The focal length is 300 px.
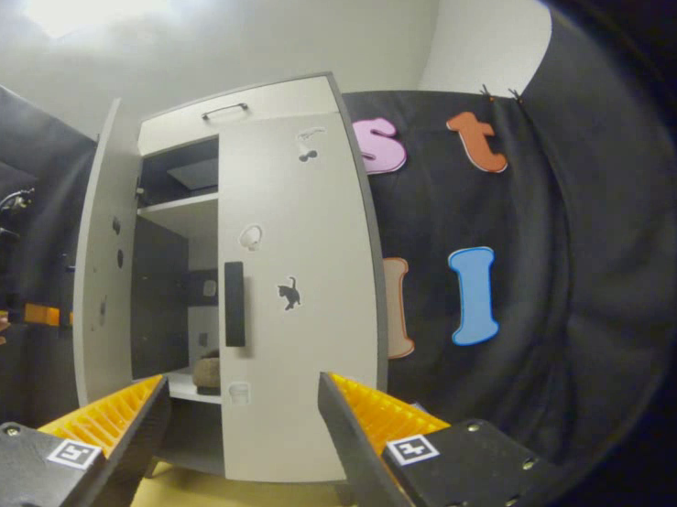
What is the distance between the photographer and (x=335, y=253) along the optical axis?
48.8cm

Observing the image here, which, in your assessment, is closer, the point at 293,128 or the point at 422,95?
the point at 293,128

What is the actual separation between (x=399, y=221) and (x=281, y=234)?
462 millimetres

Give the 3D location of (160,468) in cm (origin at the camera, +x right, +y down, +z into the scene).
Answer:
(-38.6, 64.4, 45.9)

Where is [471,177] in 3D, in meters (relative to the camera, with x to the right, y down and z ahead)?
(0.449, -0.268, 0.863)

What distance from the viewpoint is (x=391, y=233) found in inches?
33.60

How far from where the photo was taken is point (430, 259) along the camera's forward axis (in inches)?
32.86

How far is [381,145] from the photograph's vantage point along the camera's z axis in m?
0.902

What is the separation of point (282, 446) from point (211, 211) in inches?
22.89

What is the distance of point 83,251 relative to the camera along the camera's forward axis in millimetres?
348

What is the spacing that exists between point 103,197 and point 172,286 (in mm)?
352

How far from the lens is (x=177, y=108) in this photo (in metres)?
0.605

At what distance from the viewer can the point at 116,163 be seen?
1.504 feet

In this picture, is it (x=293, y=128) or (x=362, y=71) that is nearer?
(x=293, y=128)

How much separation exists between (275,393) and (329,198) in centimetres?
38.5

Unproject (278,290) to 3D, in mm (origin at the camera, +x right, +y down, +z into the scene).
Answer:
(-97, 69, 470)

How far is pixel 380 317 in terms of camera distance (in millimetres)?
466

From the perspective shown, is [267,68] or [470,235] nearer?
[470,235]

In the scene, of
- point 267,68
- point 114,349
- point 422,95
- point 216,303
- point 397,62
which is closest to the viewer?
point 114,349

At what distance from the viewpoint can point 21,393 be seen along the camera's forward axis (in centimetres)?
45.9

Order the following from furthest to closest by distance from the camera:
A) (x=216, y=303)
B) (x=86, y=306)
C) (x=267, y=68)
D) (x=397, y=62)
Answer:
(x=397, y=62) → (x=267, y=68) → (x=216, y=303) → (x=86, y=306)

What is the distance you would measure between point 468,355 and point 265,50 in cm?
193.7

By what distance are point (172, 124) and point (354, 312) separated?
654 millimetres
